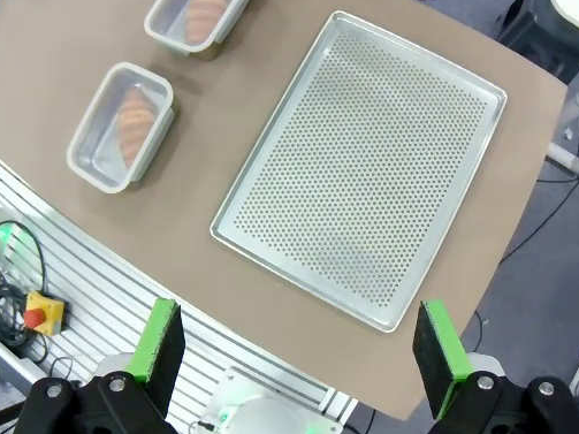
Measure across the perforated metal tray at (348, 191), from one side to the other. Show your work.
Real size ≈ 30.8 cm
Opposite edges: (270, 118), (453, 216)
Size in the image = √((453 - 270)² + (216 - 118)²) = 208 px
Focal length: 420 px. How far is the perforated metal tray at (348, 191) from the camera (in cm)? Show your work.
Depth = focal length · real size / size in the image = 420 · 30.8 / 208 = 62.2 cm
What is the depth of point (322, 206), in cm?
60.6
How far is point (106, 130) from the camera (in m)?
0.645
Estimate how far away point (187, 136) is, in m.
0.642
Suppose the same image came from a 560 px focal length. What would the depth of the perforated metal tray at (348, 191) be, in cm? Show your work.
Depth = focal length · real size / size in the image = 560 · 30.8 / 208 = 82.9 cm
